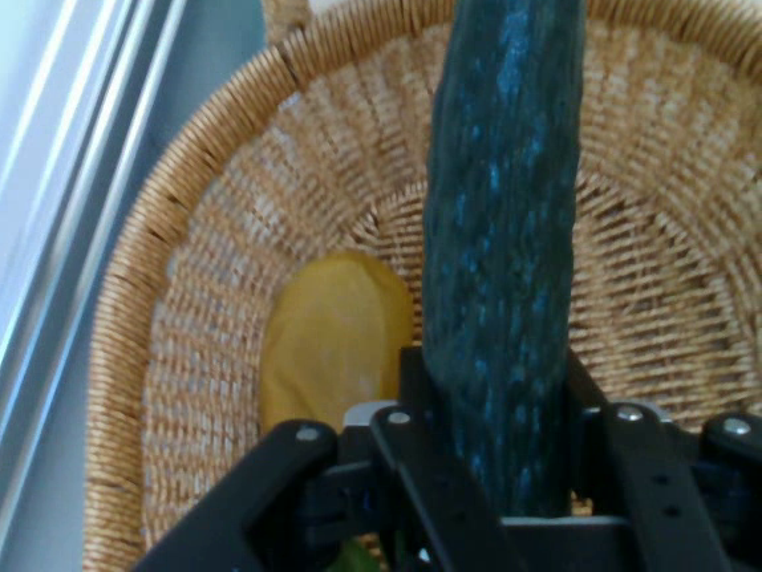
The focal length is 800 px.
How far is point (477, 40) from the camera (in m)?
0.15
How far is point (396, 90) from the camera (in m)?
0.32
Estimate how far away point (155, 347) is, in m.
0.30
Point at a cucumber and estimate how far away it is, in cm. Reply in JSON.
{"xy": [510, 201], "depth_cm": 14.9}
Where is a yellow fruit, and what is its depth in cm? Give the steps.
Pixel: (331, 340)
Edge pixels: (263, 342), (412, 342)
Span in pixels = 412 - 263 = 149 px
Physical span ≈ 5.1 cm
Depth = focal length × physical span / span in pixels = 800 × 5.1 / 149 = 27.4 cm
